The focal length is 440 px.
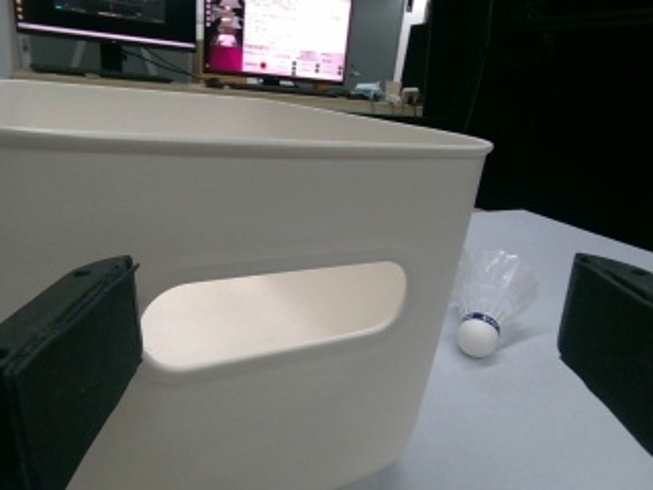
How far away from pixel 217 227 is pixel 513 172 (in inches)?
56.18

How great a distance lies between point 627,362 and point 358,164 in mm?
77

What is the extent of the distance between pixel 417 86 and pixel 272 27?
65.9 cm

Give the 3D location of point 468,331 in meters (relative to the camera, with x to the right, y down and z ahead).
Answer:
(0.092, 0.056, 0.293)

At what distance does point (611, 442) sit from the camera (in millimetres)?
244

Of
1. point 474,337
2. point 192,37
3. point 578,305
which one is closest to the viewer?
point 578,305

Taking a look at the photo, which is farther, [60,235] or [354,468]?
[354,468]

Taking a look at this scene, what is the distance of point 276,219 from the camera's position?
11.9 cm

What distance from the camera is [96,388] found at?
72 millimetres

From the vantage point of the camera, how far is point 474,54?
4.813ft

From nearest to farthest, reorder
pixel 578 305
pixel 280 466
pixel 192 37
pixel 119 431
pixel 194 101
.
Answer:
pixel 578 305 < pixel 119 431 < pixel 280 466 < pixel 194 101 < pixel 192 37

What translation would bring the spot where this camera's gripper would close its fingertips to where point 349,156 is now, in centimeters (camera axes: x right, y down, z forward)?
(0.4, -3.2, 0.9)

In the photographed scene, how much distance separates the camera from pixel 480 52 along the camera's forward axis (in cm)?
144.4

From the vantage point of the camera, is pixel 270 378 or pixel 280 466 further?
pixel 280 466

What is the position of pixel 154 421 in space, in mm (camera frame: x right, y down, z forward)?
(-50, 51, 126)

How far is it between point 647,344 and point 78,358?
0.296ft

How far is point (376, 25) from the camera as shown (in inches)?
101.55

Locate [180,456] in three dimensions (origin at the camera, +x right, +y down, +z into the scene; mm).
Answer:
(-46, 66, 135)

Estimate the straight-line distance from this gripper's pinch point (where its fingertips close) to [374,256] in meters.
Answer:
0.032

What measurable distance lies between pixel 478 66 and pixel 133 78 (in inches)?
45.18

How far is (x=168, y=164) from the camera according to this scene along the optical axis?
0.326 ft

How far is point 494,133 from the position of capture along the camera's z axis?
143.5cm

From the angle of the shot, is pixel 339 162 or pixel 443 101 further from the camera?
pixel 443 101

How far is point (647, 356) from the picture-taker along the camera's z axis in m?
0.073

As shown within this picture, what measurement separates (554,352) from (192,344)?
0.828ft

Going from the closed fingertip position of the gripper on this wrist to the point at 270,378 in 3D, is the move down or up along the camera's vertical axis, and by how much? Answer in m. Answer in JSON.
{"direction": "down", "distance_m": 0.035}

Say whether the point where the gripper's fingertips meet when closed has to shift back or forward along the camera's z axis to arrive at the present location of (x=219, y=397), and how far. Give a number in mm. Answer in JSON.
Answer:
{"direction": "forward", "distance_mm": 19}
